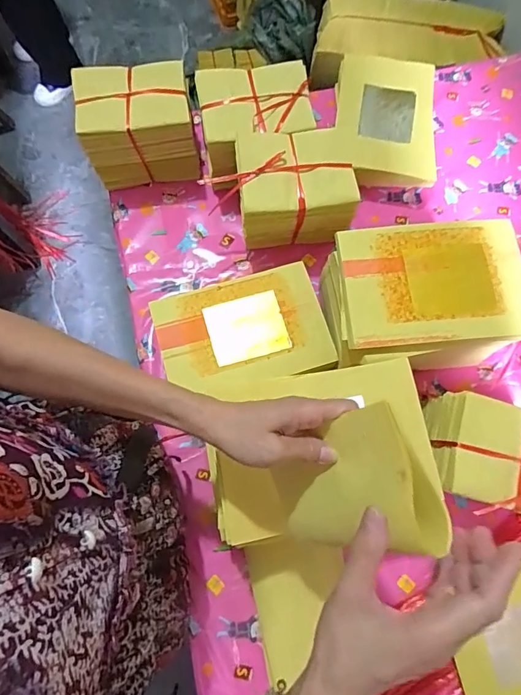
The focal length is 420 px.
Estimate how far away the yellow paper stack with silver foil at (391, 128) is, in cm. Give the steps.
Endpoints: (383, 57), (383, 186)
True size ≈ 22.2 cm
Apparent size = 186 - 57 = 129 px
Distance from the camera = focal length × true size / apparent size = 420 × 22.2 / 129 = 72.3 cm
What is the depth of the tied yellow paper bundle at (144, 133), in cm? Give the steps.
Endpoints: (136, 65), (136, 186)
True size ≈ 19.1 cm
Apparent size = 186 - 65 = 121 px
Distance from the camera = focal length × true size / apparent size = 420 × 19.1 / 121 = 66.3 cm
